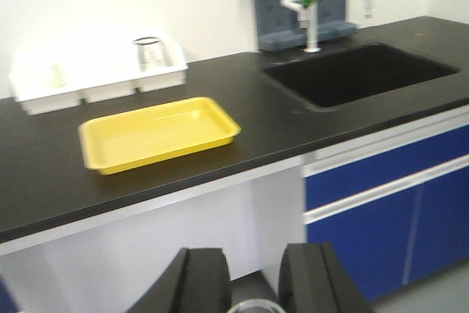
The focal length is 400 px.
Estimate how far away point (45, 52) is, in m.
1.255
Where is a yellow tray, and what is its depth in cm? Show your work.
Pixel: (128, 140)
Opposite edges: (82, 150), (230, 118)
Size in the image = sqrt((230 - 82)^2 + (150 - 118)^2) = 151 px
Physical size ≈ 33.3 cm
Depth = focal length * physical size / size in the image = 400 * 33.3 / 151 = 88.2 cm
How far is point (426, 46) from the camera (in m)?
1.420
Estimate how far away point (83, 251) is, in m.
1.190
